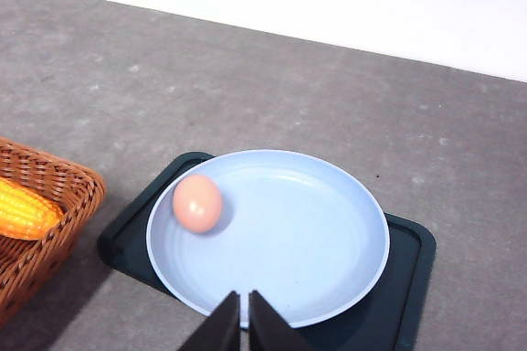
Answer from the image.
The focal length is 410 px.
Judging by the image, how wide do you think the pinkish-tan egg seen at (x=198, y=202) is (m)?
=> 0.043
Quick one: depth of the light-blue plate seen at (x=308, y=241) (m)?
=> 0.359
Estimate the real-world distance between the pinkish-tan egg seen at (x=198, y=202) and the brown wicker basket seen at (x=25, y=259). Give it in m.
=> 0.134
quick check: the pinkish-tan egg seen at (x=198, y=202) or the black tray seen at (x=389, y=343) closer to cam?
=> black tray
